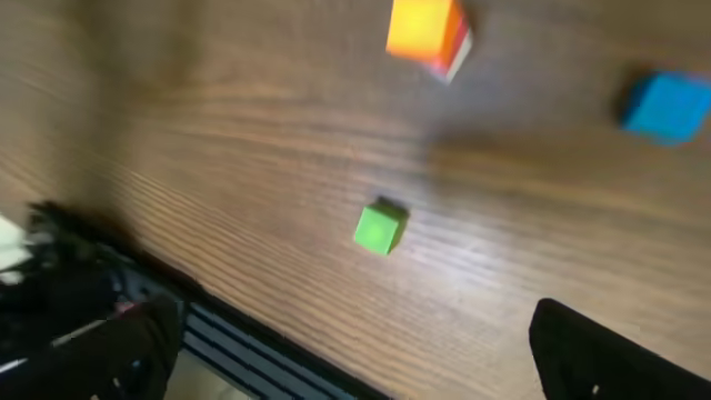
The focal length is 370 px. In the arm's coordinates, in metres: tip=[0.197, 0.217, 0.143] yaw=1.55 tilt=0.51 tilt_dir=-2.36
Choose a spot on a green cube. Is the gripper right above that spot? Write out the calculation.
Green cube: pixel (378, 227)
Where the gripper would land: (446, 218)
Gap right in the image ~ -0.041 m
Gap up in the image ~ -0.006 m
Image right, in the arm's axes = (cos(yaw), sin(yaw)) = (cos(1.55), sin(1.55)) = (0.021, 1.000)
Image up, in the arm's axes = (-sin(yaw), cos(yaw)) = (-1.000, 0.021)
Move = gap right * image right + gap up * image up = -0.041 * (0.021, 1.000) + (-0.006) * (-1.000, 0.021) = (0.005, -0.041) m
Goal = tip + move = (0.197, 0.217) + (0.005, -0.041) = (0.202, 0.176) m
Length of the move = sqrt(0.005**2 + (-0.041)**2) = 0.041 m
Lined up (within 0.02 m)? 0.041 >= 0.02, so no
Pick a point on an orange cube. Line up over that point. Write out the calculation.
Orange cube: pixel (428, 32)
Where the gripper would land: (446, 218)
Gap right in the image ~ -0.001 m
Gap up in the image ~ 0.096 m
Image right, in the arm's axes = (cos(yaw), sin(yaw)) = (cos(1.55), sin(1.55)) = (0.021, 1.000)
Image up, in the arm's axes = (-sin(yaw), cos(yaw)) = (-1.000, 0.021)
Move = gap right * image right + gap up * image up = -0.001 * (0.021, 1.000) + 0.096 * (-1.000, 0.021) = (-0.096, 0.001) m
Goal = tip + move = (0.197, 0.217) + (-0.096, 0.001) = (0.101, 0.218) m
Length of the move = sqrt((-0.096)**2 + 0.001**2) = 0.096 m
Already lined up (within 0.02 m)? 0.096 >= 0.02, so no
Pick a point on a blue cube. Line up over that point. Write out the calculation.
Blue cube: pixel (667, 106)
Where the gripper would land: (446, 218)
Gap right in the image ~ 0.104 m
Gap up in the image ~ 0.069 m
Image right, in the arm's axes = (cos(yaw), sin(yaw)) = (cos(1.55), sin(1.55)) = (0.021, 1.000)
Image up, in the arm's axes = (-sin(yaw), cos(yaw)) = (-1.000, 0.021)
Move = gap right * image right + gap up * image up = 0.104 * (0.021, 1.000) + 0.069 * (-1.000, 0.021) = (-0.067, 0.105) m
Goal = tip + move = (0.197, 0.217) + (-0.067, 0.105) = (0.130, 0.322) m
Length of the move = sqrt((-0.067)**2 + 0.105**2) = 0.125 m
Already lined up (within 0.02 m)? 0.125 >= 0.02, so no
